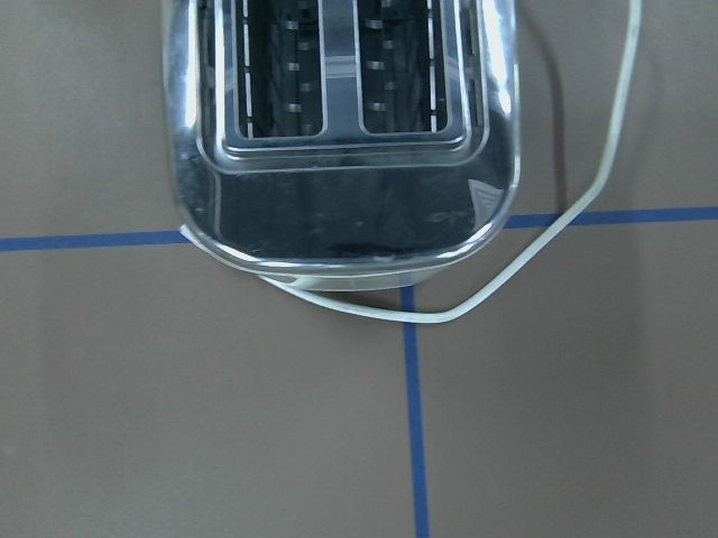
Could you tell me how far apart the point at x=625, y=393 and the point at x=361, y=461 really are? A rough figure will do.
20 centimeters

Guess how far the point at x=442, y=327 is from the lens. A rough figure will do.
39 centimeters

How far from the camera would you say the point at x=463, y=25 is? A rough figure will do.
23 centimeters

